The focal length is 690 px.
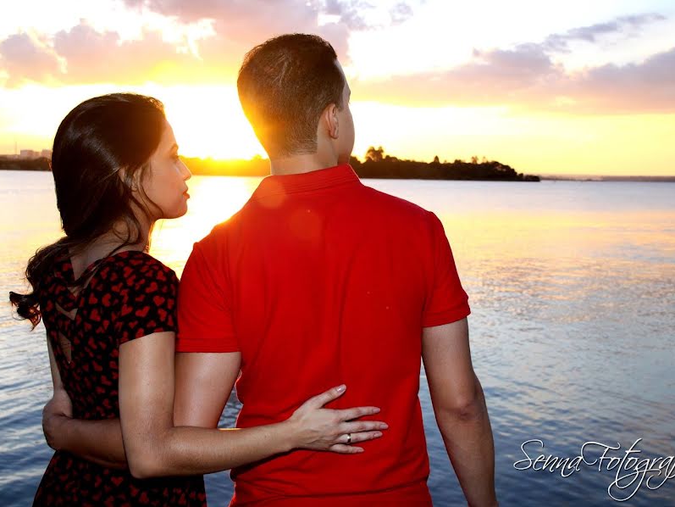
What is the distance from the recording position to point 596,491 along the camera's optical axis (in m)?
8.67

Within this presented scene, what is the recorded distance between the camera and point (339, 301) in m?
2.20

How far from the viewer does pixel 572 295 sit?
21.4 metres

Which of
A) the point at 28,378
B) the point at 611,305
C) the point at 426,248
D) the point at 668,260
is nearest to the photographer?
the point at 426,248

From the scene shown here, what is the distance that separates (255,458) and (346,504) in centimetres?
33

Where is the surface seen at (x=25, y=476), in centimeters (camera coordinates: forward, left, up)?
(817, 369, -264)

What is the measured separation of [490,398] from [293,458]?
379 inches

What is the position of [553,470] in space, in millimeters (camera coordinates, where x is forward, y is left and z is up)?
(9082, -2853, -2869)

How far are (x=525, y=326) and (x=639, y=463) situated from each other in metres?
7.16

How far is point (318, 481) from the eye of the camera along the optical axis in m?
2.22

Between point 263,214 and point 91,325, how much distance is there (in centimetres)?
70

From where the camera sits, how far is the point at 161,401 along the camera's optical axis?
219cm

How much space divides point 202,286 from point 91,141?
2.19ft

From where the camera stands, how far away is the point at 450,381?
99.9 inches

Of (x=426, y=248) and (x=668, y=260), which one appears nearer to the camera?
(x=426, y=248)

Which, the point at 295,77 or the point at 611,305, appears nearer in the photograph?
the point at 295,77

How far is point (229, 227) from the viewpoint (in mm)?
2257

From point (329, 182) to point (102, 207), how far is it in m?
0.84

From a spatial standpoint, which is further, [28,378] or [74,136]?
[28,378]

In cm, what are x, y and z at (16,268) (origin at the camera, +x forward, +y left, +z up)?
(2276, 1059, -49)

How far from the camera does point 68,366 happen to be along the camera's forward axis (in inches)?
98.8

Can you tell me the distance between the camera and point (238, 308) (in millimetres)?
2259

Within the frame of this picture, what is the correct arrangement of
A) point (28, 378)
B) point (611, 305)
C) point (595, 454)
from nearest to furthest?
point (595, 454) → point (28, 378) → point (611, 305)
